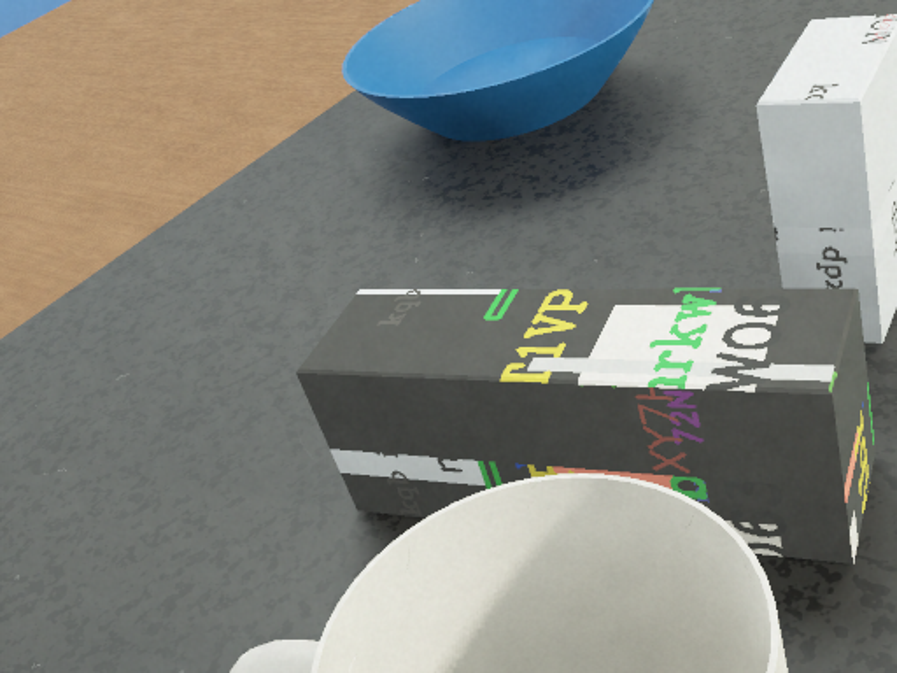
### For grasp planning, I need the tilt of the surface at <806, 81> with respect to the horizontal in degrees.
0

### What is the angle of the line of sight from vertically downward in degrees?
57

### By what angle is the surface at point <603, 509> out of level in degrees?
90

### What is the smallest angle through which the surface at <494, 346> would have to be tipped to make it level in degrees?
0

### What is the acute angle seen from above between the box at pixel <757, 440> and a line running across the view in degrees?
24

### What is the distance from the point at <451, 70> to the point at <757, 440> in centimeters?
38.0

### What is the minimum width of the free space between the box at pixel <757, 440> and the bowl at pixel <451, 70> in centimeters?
17.2

